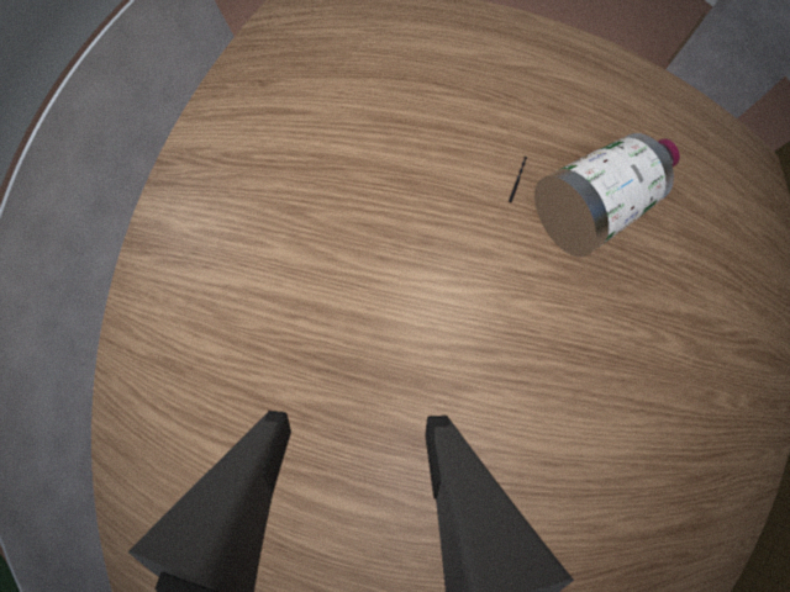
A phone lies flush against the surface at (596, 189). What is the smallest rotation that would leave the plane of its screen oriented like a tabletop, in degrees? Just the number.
2

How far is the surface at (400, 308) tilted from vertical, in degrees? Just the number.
90

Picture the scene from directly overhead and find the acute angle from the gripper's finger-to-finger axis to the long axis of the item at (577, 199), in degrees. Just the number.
30

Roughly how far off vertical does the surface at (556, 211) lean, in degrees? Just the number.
0

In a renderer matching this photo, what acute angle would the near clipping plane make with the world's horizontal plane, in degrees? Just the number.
10

